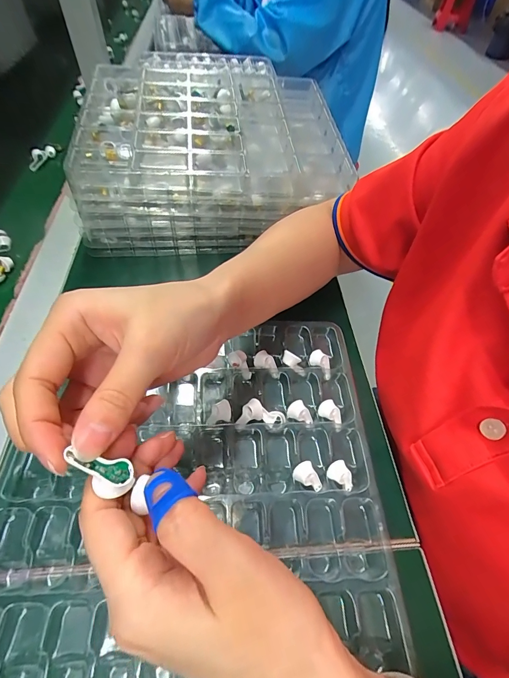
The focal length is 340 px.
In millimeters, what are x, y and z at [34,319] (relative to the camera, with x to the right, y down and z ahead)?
(-219, -20, 343)

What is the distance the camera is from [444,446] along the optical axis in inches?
8.14

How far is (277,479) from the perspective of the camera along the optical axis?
258 millimetres

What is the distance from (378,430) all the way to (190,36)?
3.991 ft

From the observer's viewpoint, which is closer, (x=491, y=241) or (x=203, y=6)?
(x=491, y=241)

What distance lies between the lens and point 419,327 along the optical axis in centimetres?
25.0

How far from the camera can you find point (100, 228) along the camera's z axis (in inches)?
14.75

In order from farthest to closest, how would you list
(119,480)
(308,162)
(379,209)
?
(308,162)
(379,209)
(119,480)

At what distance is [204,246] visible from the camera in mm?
408

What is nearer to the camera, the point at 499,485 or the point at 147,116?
the point at 499,485

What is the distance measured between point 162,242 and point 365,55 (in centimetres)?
82.6

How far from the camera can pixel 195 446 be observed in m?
0.249

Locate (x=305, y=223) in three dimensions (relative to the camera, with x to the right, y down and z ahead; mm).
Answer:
(47, -106, 318)

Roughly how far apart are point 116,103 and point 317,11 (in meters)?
0.630

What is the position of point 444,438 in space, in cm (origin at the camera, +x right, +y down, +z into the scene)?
(11.5, 6.0, 20.8)

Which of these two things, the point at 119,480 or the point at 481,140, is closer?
the point at 119,480

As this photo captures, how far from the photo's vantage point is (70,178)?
0.330m

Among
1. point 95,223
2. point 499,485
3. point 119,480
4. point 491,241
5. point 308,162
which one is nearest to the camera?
point 119,480

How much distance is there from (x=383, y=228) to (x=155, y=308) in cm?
20.2

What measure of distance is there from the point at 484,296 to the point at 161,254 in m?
0.327

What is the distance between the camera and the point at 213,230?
392mm

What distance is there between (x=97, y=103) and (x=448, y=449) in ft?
1.768

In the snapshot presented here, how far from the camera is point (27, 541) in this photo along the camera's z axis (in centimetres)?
20.9
